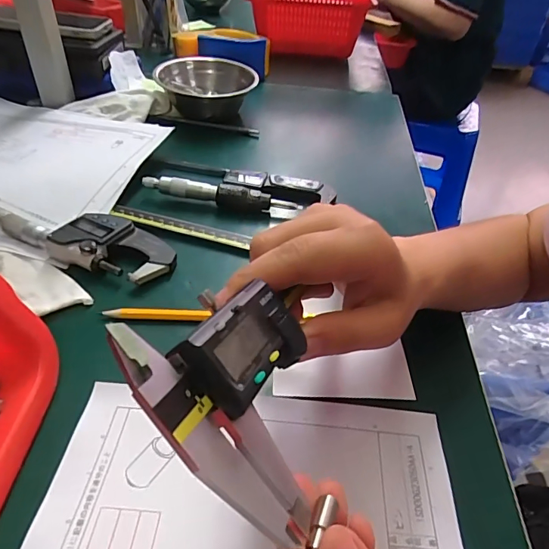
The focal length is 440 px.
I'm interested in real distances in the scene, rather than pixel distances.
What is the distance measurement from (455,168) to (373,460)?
120.0cm

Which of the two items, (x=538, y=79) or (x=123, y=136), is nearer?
(x=123, y=136)

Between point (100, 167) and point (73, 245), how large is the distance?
119 millimetres

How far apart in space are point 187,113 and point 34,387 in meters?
0.377

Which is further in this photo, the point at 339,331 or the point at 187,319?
the point at 187,319

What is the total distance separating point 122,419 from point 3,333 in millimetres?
84

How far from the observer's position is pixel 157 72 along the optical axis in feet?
1.771

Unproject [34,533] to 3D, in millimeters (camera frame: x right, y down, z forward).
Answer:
(-116, 125, 217)

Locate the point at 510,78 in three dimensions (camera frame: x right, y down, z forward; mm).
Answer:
(1266, -1052, 2293)

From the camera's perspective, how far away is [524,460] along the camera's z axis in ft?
1.905

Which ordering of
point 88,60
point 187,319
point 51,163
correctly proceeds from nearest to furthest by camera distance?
point 187,319 < point 51,163 < point 88,60

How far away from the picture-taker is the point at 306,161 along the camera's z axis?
779 mm

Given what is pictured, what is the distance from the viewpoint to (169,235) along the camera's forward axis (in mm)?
382

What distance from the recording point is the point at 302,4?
65.7cm

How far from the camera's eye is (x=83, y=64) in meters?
0.525

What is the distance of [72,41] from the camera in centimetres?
51.5

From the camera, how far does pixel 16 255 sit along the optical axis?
1.155 feet

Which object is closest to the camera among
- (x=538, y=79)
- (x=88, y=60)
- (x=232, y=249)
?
(x=232, y=249)

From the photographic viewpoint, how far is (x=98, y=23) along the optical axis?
0.531 m

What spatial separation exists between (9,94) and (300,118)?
0.399 meters

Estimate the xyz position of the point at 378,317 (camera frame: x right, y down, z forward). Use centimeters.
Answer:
(4.9, 2.0, 20.5)

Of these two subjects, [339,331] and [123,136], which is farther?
[123,136]

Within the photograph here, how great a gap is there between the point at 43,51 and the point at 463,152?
1.097 meters
